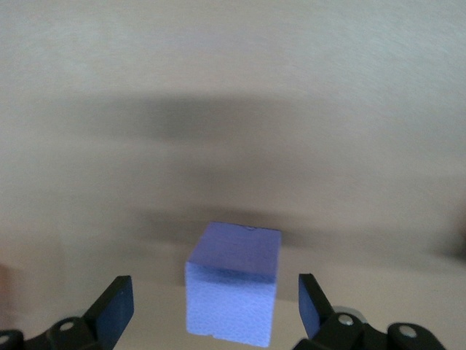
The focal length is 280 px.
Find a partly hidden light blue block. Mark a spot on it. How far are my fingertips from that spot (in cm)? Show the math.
Where the fingertips would meet: at (216, 278), depth ≈ 16.4 cm
Partly hidden light blue block: at (231, 265), depth ≈ 18.0 cm
Ahead = object depth - fingertip depth = 18.0 - 16.4 = 1.6 cm
Right of the fingertips ≈ 0.9 cm
Down from the fingertips ≈ -0.3 cm
Distance = √(ahead² + right² + down²) = √(1.6² + 0.9² + (-0.3)²) = 1.9 cm
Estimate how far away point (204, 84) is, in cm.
19.9
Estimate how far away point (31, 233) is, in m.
0.28
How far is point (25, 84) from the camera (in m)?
0.23
